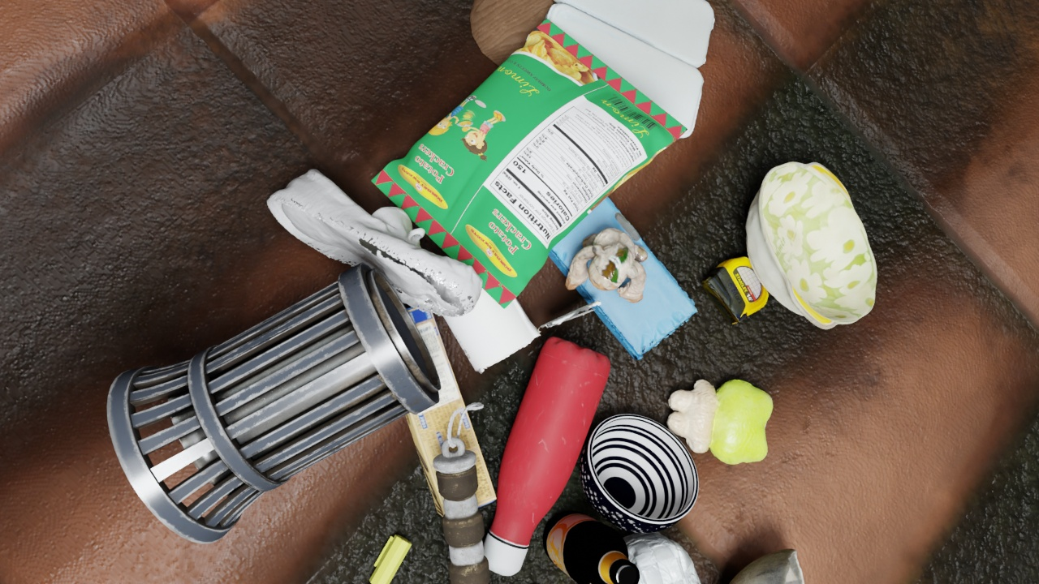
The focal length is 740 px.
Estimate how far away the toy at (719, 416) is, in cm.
80.7
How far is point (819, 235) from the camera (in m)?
0.80
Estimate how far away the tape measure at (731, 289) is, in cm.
83.7
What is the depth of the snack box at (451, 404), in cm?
74.4
